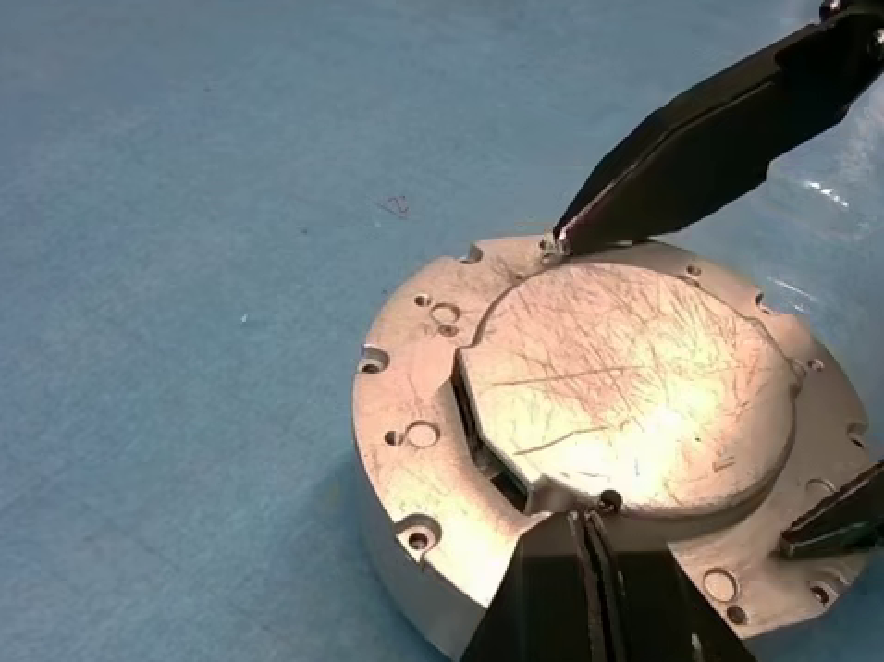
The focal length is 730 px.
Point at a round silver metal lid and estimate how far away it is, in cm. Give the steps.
Location: (527, 385)
Opposite edges: (360, 455), (863, 420)
Size in pixels = √((863 − 360)² + (455 − 420)²) = 504 px
True size ≈ 8.4 cm
Depth = focal length × true size / size in pixels = 730 × 8.4 / 504 = 12.2 cm
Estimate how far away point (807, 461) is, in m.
0.118
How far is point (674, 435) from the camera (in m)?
0.111
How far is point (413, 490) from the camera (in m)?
0.107
